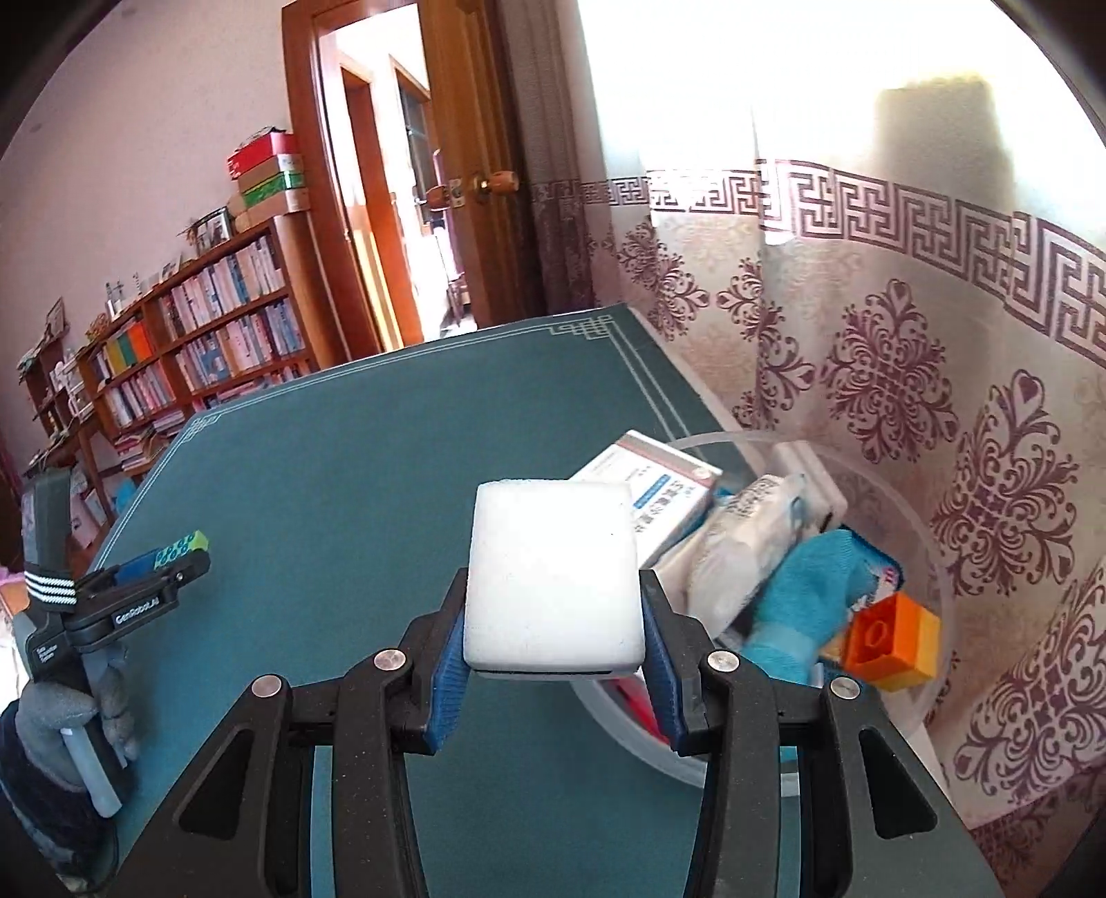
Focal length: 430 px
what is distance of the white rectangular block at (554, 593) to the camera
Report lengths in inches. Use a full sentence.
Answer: Relative to the camera, the white rectangular block at (554, 593) sits at a depth of 4.0 inches.
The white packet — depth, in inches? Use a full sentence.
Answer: The z-distance from the camera to the white packet is 7.0 inches.
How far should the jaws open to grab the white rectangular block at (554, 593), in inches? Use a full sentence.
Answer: The span of the white rectangular block at (554, 593) from edge to edge is 1.7 inches.
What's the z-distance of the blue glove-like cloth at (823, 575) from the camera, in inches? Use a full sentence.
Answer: The distance between the lens and the blue glove-like cloth at (823, 575) is 5.9 inches.
